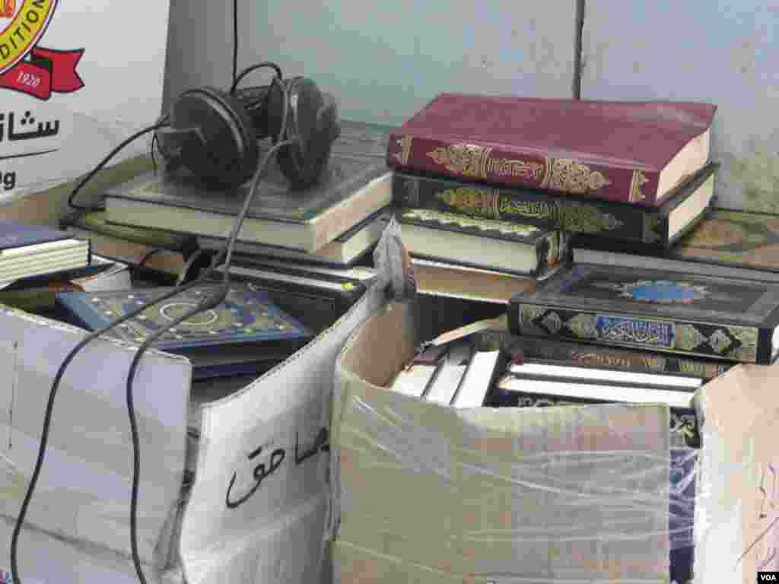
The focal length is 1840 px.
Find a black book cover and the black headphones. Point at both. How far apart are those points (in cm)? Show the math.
Black book cover: pixel (547, 207), depth: about 173.4 cm
Black headphones: pixel (246, 122), depth: about 168.3 cm
Offset in the image plane: about 29.0 cm
Depth offset = 173.4 - 168.3 = 5.1 cm
Total distance = sqrt(offset in the image plane^2 + depth offset^2) = sqrt(29.0^2 + 5.1^2) = 29.4 cm
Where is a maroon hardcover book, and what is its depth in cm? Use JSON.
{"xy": [558, 144], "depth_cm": 175.4}
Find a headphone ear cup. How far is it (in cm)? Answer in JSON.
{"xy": [303, 130], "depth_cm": 169.7}
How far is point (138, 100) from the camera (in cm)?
195.8
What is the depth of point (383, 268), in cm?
165.6
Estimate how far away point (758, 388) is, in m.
1.564
